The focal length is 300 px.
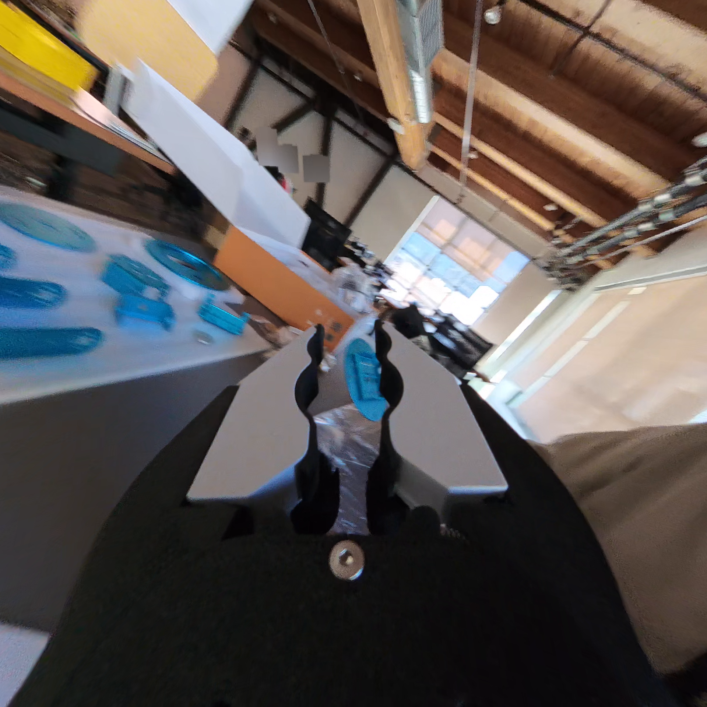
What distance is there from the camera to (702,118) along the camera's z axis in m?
2.50

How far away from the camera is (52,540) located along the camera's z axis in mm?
142

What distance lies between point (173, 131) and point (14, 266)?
426 mm

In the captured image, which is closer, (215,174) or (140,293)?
(140,293)

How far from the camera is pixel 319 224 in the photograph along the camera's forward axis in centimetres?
235.9

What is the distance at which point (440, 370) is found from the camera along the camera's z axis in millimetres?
101

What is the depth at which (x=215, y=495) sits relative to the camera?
63 mm

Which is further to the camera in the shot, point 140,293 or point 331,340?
point 331,340

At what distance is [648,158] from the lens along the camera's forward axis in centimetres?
285.6

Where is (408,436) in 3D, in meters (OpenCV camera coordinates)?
(0.014, 0.022, 0.077)

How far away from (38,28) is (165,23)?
42.0 centimetres

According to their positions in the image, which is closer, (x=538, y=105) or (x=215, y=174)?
(x=215, y=174)

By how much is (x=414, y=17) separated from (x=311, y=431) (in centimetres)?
396.1

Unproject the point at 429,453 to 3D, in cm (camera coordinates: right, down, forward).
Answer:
(1.8, 2.4, 7.2)

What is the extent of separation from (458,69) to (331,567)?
4869 mm

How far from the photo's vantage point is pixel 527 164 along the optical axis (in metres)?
4.13

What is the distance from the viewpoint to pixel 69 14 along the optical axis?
356.2 cm
